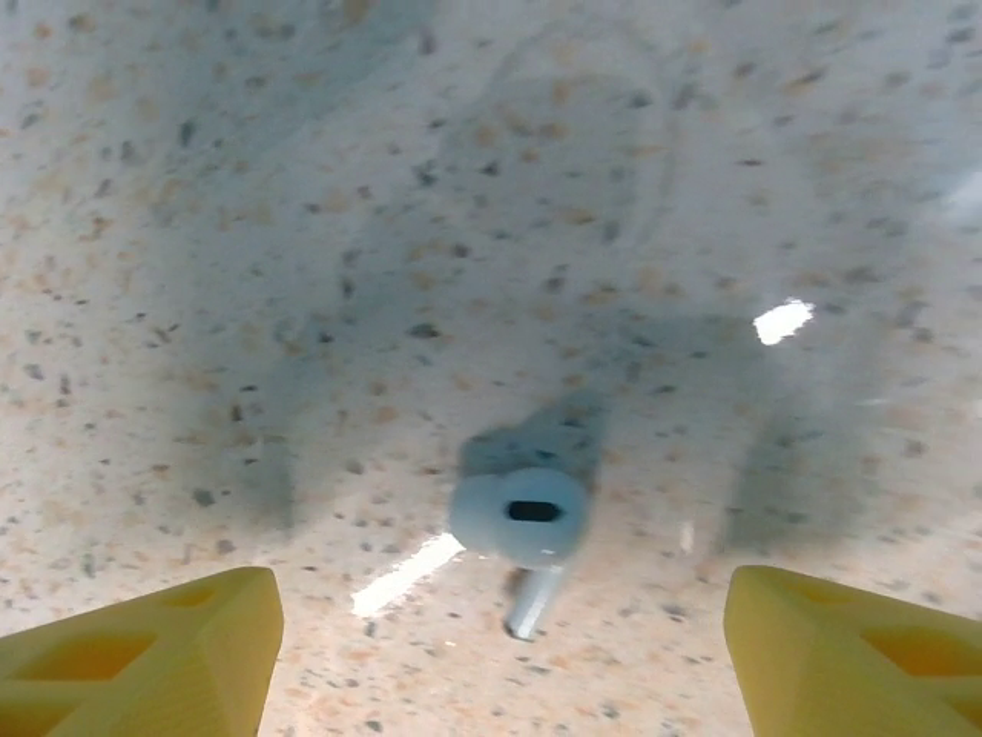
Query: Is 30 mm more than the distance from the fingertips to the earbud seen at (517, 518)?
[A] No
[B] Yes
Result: [B]
